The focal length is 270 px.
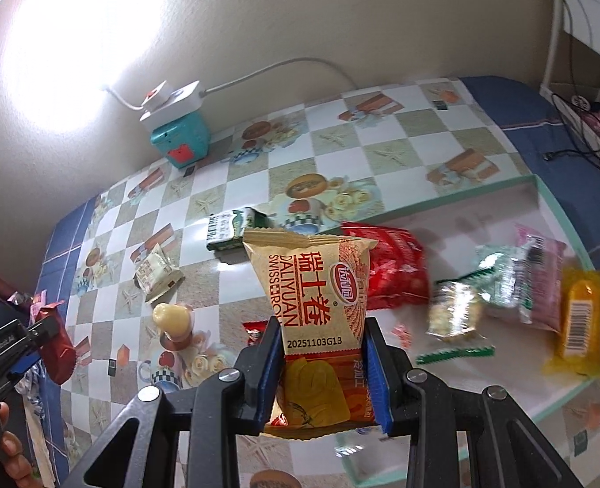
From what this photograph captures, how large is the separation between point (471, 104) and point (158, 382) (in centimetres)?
59.8

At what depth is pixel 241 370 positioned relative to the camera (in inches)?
3.26

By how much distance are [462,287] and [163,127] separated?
18.33 inches

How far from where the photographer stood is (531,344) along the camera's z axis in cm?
16.9

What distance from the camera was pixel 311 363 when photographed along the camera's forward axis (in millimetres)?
96

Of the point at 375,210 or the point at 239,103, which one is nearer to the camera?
the point at 375,210

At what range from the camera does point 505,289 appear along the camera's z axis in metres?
0.170

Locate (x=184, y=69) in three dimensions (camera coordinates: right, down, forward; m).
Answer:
(-0.197, -0.289, 0.353)

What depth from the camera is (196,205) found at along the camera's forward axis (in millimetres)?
382

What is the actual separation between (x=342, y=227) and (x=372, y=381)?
172 mm

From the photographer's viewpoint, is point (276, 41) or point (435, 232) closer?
point (435, 232)

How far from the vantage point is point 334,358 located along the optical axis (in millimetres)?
97

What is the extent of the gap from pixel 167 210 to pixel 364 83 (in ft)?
1.310

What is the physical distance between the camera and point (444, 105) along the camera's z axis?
348 mm

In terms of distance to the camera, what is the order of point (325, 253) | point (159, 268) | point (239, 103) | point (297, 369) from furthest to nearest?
point (239, 103)
point (159, 268)
point (325, 253)
point (297, 369)

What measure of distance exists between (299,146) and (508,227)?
0.297 m

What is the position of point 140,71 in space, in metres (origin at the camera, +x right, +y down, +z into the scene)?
(-0.277, -0.292, 0.335)

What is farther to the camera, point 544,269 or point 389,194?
point 389,194

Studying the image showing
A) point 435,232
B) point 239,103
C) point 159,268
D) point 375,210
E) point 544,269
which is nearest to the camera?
point 544,269

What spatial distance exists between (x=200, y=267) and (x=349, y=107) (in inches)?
12.86

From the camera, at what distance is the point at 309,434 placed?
9.5cm

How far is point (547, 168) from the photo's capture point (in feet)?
0.810

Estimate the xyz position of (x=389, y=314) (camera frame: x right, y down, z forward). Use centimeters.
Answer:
(8.0, 6.4, 23.1)
